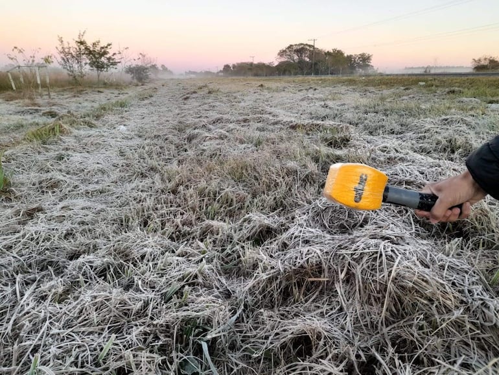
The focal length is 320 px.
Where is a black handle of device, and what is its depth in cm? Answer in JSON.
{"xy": [411, 198], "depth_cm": 53.8}
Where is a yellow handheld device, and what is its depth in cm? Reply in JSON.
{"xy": [371, 189], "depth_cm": 52.0}
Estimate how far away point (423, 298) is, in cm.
55.1
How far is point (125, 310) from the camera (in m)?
0.608
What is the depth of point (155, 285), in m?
0.661
